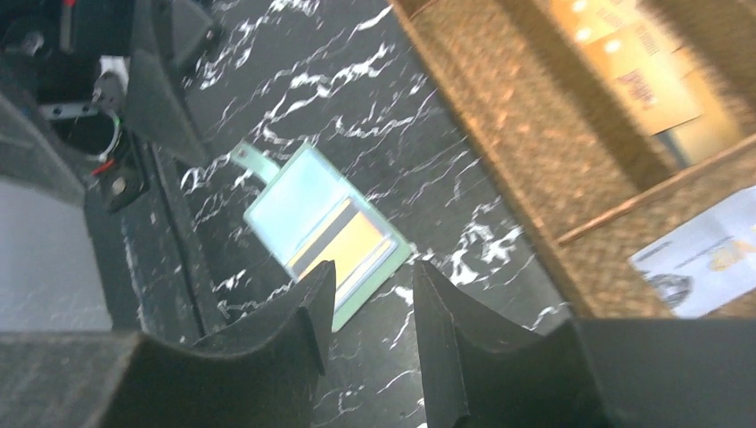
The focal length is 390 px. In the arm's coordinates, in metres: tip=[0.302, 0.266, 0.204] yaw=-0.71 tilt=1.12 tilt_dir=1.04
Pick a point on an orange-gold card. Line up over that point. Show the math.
Orange-gold card: pixel (634, 64)
Spot straight below the gripper: (445, 283)
Offset right in the image ≈ 0.152 m
Offset up in the image ≈ 0.156 m
Image right, in the arm's axes = (cos(yaw), sin(yaw)) = (cos(-0.71), sin(-0.71)) = (0.758, -0.652)
Image up, in the arm's axes = (-sin(yaw), cos(yaw)) = (0.652, 0.758)
Move = offset right × image right + offset up × image up = 0.152 × (0.758, -0.652) + 0.156 × (0.652, 0.758) = (0.217, 0.019) m
Target = tip + move = (0.302, 0.266) + (0.217, 0.019) = (0.519, 0.285) m
Distance to move = √(0.217² + 0.019²) = 0.218 m
Lined up to begin with (within 0.02 m)? 0.218 ≥ 0.02, so no
